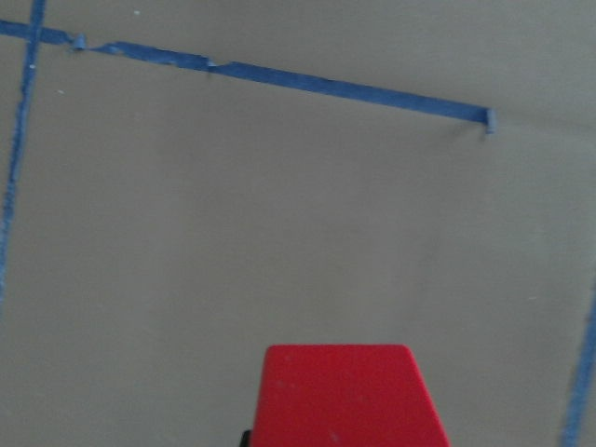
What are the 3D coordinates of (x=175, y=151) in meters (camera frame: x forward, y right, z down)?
(0.292, -0.084, -0.048)

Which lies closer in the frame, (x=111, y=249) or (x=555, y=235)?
(x=555, y=235)

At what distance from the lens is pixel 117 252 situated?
0.982ft

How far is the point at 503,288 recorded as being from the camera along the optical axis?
27.8 centimetres

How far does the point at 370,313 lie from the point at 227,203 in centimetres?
12.1

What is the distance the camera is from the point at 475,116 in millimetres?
274

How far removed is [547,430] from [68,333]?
1.090 ft

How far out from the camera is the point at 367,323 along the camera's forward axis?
0.943ft

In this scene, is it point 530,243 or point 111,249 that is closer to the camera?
point 530,243

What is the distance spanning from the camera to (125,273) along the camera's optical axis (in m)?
0.30

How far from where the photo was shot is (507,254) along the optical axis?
277 mm

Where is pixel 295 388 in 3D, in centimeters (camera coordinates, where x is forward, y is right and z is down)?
(9.6, -0.1, 3.7)

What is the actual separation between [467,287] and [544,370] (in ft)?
0.24

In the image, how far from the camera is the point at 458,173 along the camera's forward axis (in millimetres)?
277

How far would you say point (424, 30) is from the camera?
27.3 centimetres

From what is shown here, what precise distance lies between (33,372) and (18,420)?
39 mm

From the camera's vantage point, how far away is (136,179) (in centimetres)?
29.5

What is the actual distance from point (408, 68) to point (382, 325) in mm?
168

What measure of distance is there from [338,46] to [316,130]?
0.06 m

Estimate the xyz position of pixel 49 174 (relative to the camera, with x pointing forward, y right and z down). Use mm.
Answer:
(300, -174, -33)
